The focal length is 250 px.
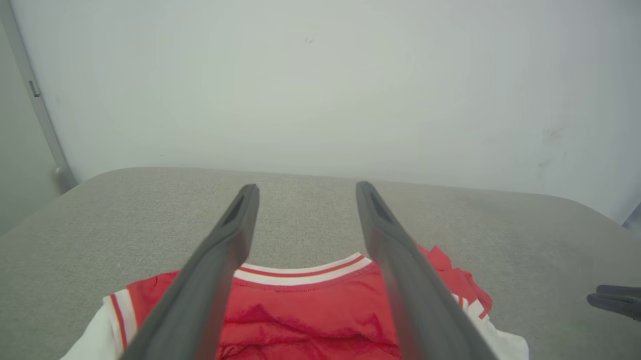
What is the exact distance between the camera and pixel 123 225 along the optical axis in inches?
12.77

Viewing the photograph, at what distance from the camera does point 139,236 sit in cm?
30.6

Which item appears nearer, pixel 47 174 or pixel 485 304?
pixel 485 304

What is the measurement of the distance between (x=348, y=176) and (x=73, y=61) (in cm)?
74.6

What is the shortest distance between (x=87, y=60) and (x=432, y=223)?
2.706ft

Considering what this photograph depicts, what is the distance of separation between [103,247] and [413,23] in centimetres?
69.6

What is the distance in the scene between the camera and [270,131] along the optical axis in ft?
2.126

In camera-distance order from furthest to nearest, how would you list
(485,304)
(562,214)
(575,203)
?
(575,203)
(562,214)
(485,304)

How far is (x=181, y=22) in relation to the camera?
526 mm

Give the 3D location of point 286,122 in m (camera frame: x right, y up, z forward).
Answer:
(-0.084, 0.129, 0.638)

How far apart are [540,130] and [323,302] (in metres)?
0.819

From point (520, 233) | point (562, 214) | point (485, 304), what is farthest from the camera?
point (562, 214)

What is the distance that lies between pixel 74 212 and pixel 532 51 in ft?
3.249

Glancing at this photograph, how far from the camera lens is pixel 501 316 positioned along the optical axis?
25.7 centimetres

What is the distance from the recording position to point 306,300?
213 millimetres

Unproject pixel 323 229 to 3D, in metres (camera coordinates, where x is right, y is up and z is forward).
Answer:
(0.006, -0.083, 0.350)

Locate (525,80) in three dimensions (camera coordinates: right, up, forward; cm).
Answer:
(53.8, 23.9, 61.3)

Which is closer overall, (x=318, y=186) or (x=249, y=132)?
(x=318, y=186)

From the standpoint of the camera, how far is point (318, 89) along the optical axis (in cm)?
60.4

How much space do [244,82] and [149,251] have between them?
43.6cm

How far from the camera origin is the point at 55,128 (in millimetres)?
624

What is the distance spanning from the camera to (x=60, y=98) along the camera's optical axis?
23.14 inches

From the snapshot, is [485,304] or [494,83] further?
[494,83]
